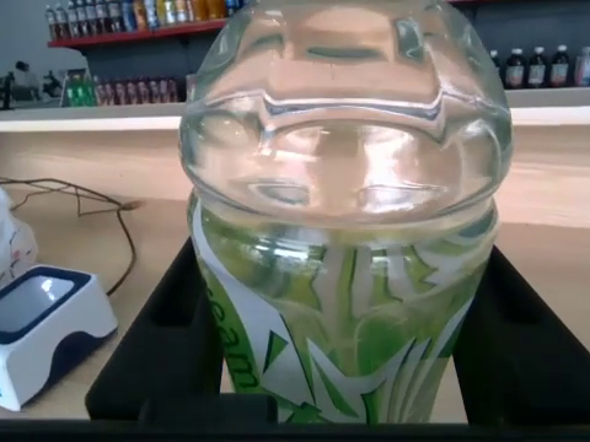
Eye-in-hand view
As the crow flies, point (572, 382) to the bottle seen at (342, 233) is 4 cm.
From the look of it, point (488, 400) is 8 cm from the camera.
The real-world distance between point (125, 209) and point (344, 325) is approximately 72 cm.
The bottle seen at (342, 233) is at a depth of 7 cm.
For point (125, 209) versus point (572, 382), the deeper object is point (125, 209).
The estimated depth of point (246, 321) from the camera is 8 cm.
The straight-line distance between point (246, 321) and point (148, 281) is 45 cm.
